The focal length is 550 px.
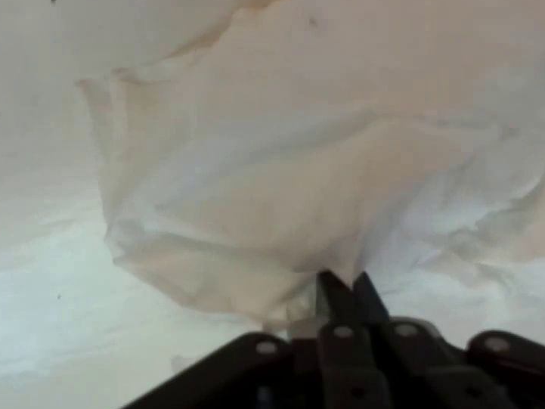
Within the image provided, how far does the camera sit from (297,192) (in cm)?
16.4

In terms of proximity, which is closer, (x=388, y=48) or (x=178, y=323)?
(x=388, y=48)

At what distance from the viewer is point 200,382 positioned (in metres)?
0.11

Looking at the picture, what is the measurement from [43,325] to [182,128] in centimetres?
11.6

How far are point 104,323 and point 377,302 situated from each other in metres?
0.13

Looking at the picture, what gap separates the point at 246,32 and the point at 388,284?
9.2cm

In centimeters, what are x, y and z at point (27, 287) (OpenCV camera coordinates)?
(-9.7, 3.3, 21.4)

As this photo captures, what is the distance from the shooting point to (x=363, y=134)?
0.535 feet

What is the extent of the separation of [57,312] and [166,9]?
126 mm

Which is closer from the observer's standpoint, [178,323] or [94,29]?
[94,29]

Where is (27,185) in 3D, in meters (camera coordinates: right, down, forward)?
(-0.088, -0.007, 0.196)

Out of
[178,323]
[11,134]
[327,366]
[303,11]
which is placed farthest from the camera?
[178,323]

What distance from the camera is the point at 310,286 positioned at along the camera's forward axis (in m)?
0.17

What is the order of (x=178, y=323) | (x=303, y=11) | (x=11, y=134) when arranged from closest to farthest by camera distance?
(x=303, y=11) < (x=11, y=134) < (x=178, y=323)

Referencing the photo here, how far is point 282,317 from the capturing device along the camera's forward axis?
173 millimetres

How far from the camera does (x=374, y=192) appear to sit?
162 millimetres

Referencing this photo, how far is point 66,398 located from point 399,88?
0.19 meters

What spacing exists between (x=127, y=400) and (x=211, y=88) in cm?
15.4

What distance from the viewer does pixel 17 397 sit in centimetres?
23.8

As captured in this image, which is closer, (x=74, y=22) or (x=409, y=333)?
(x=409, y=333)

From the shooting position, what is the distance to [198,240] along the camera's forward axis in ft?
0.56

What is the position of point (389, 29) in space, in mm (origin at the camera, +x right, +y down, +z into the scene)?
(33, -49, 161)

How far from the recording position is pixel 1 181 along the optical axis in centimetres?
19.4
